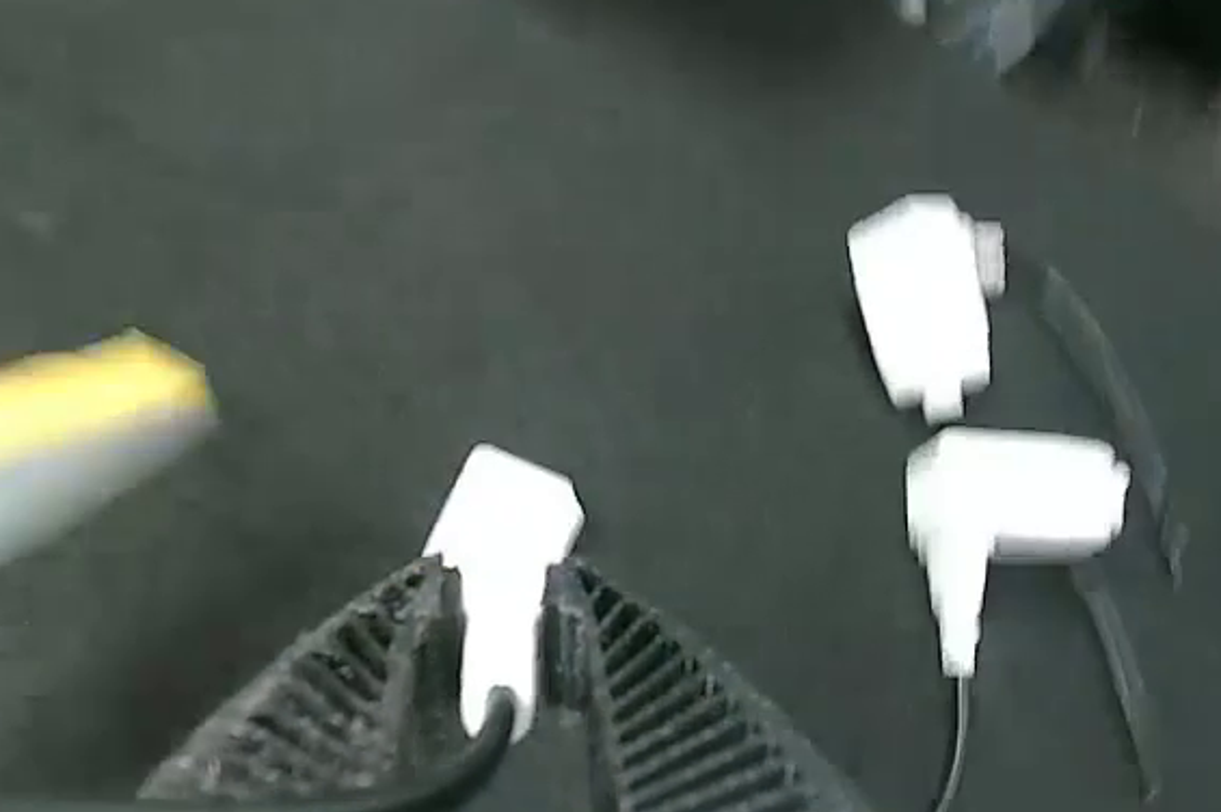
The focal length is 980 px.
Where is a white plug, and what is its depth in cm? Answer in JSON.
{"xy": [990, 495], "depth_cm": 27.2}
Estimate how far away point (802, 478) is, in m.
0.297
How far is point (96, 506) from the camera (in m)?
0.271
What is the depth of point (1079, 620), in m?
0.288
